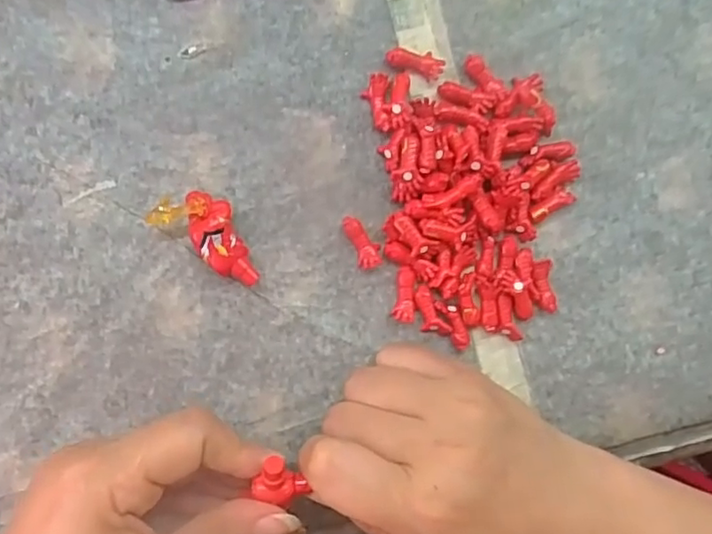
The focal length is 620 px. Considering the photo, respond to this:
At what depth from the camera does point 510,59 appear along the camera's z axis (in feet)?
0.87

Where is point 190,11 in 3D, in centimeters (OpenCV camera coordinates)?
(-6.6, -10.1, 24.5)

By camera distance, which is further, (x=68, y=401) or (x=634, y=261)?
(x=634, y=261)

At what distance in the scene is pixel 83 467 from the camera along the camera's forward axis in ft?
0.62

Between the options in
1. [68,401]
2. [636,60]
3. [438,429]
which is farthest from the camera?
[636,60]

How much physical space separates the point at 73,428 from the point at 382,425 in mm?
126

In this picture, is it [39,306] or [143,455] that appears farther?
[39,306]

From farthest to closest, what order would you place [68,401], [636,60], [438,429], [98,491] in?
1. [636,60]
2. [68,401]
3. [438,429]
4. [98,491]

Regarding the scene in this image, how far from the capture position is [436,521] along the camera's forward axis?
0.675 ft

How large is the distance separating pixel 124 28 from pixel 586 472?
250mm

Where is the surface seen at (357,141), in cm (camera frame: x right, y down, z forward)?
(0.0, -5.1, 25.8)

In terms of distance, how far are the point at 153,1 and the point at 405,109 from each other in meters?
0.11

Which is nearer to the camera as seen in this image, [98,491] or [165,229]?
[98,491]

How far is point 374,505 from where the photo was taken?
20.3cm

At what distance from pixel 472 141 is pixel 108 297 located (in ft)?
0.52

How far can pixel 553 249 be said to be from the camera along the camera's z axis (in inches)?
10.68

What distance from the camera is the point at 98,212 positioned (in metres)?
0.24

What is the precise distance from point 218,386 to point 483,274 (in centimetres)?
11.8

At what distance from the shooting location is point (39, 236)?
23.8 cm

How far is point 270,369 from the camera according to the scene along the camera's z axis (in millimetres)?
255

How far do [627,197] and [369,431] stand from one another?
15.1 centimetres

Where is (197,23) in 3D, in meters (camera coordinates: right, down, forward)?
(-0.063, -0.097, 0.245)

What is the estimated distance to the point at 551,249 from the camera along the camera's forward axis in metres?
0.27
